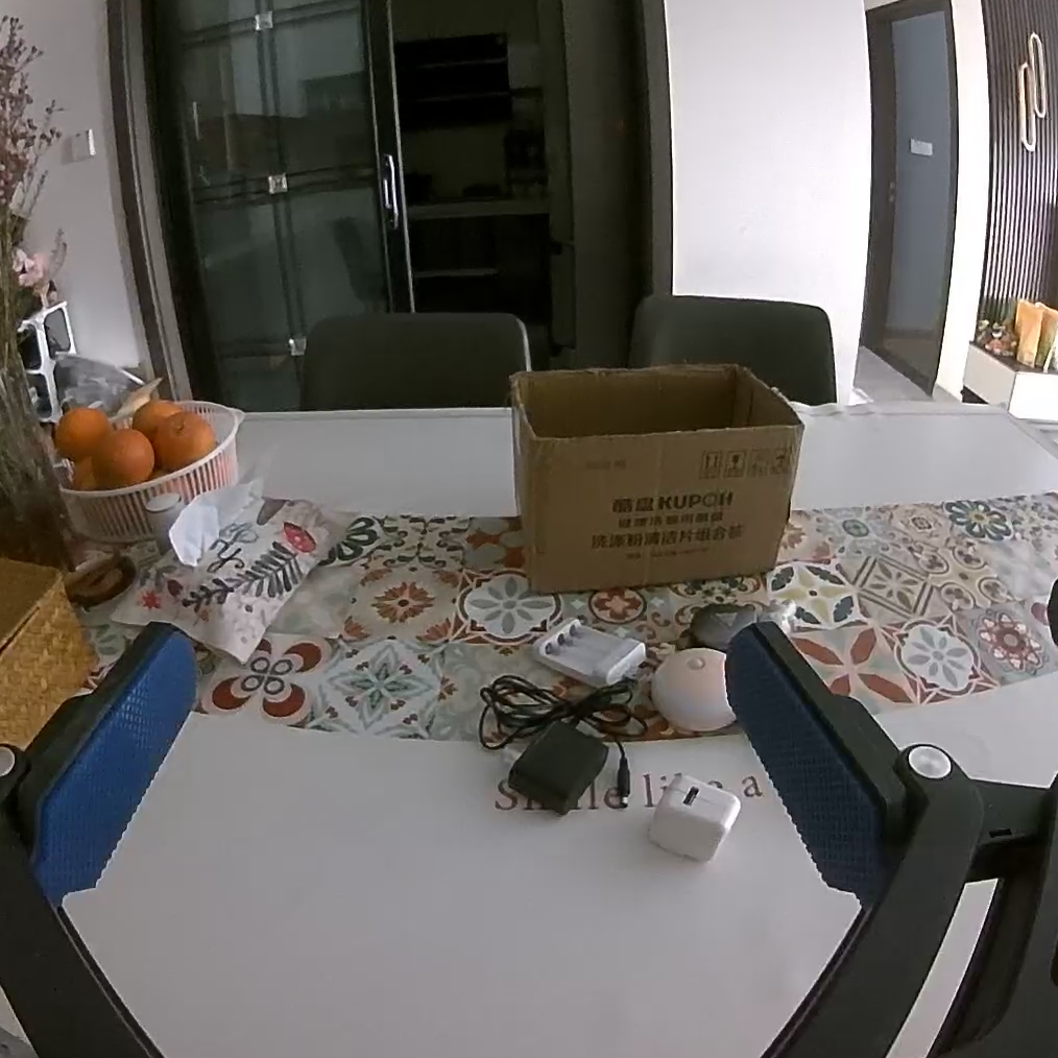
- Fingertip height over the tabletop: 27.4 centimetres
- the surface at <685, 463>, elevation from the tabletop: 12.9 centimetres
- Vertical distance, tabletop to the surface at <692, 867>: 0.0 centimetres
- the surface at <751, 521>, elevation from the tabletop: 6.4 centimetres
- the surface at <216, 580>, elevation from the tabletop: 6.2 centimetres
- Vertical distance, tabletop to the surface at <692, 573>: 1.6 centimetres
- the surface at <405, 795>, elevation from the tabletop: 0.0 centimetres
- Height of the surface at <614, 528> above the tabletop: 7.5 centimetres
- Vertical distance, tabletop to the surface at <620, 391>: 13.4 centimetres
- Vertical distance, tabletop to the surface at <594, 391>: 13.6 centimetres
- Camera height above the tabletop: 36.3 centimetres
